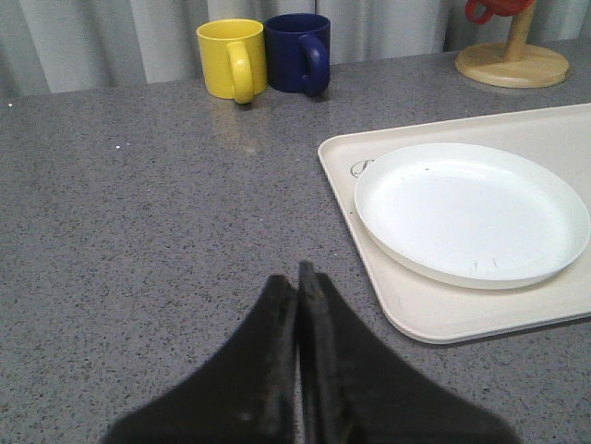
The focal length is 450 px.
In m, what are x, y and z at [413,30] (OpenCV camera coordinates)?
(0.180, -0.263, 0.701)

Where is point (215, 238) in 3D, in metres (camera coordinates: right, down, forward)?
(-0.070, 0.032, 0.394)

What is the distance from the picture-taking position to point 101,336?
31.7 centimetres

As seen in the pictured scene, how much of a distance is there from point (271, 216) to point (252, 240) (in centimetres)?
3.5

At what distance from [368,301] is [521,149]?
0.276 meters

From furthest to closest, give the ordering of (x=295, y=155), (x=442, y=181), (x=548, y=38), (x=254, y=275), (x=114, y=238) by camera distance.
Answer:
(x=548, y=38) → (x=295, y=155) → (x=442, y=181) → (x=114, y=238) → (x=254, y=275)

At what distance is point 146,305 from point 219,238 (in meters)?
0.085

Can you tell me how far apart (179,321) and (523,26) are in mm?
579

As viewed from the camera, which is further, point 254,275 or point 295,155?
point 295,155

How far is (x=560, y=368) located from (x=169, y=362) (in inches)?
9.76

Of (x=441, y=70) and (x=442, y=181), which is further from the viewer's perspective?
(x=441, y=70)

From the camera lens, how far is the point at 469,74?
64.2cm

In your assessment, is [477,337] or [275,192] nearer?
[477,337]

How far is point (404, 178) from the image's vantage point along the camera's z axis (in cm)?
45.0

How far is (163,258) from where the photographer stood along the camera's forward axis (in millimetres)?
376

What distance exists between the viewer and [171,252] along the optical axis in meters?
0.381

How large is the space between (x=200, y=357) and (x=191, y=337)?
0.018 m

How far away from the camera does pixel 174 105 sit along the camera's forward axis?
2.007 feet

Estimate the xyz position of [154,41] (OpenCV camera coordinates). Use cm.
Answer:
(-20.0, -22.6, 64.5)

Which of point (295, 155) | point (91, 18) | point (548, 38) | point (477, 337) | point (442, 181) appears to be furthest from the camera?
point (548, 38)

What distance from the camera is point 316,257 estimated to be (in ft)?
1.217

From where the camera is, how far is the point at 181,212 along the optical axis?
0.425 metres

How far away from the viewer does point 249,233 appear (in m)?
0.398
